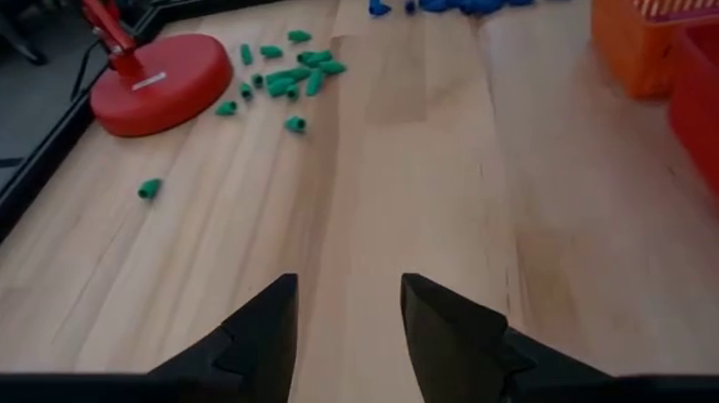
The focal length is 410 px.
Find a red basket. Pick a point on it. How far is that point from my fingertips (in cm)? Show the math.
Where the fingertips would meet: at (358, 294), depth ≈ 11.0 cm
Red basket: at (695, 95), depth ≈ 21.4 cm
Ahead = object depth − fingertip depth = 21.4 − 11.0 = 10.4 cm
Right of the fingertips ≈ 18.9 cm
Down from the fingertips ≈ -8.7 cm
Straight-line distance = √(ahead² + right² + down²) = √(10.4² + 18.9² + (-8.7)²) = 23.3 cm
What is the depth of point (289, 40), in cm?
43.5
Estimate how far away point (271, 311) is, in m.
0.081
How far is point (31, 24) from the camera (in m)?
3.479
